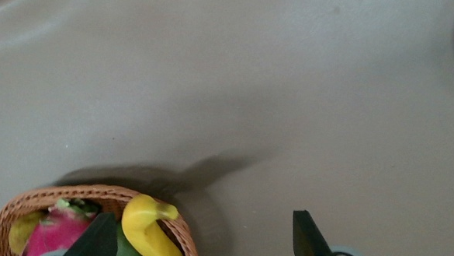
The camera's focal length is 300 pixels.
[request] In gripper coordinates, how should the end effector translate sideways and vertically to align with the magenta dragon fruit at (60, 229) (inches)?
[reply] left by 8.4 inches and down by 5.4 inches
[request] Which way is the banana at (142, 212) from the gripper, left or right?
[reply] left
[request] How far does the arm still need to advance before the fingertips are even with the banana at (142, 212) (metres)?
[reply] 0.178 metres
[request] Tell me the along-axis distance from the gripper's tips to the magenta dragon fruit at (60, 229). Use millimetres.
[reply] 234 millimetres
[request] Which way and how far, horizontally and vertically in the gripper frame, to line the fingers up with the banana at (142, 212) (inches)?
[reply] left by 3.3 inches and down by 3.3 inches
